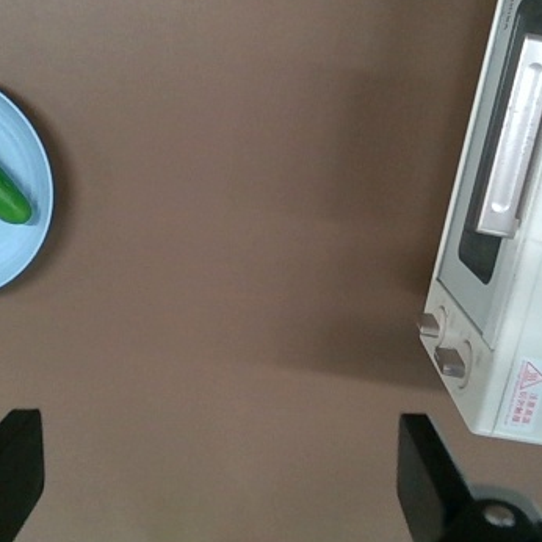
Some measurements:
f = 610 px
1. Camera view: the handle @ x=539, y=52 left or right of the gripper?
right
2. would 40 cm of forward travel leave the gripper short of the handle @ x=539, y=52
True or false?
false
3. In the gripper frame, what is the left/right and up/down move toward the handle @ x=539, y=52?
right: 18.2 cm, then up: 12.2 cm
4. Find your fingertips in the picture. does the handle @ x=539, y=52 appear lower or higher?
higher
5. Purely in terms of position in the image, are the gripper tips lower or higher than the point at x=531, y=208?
lower
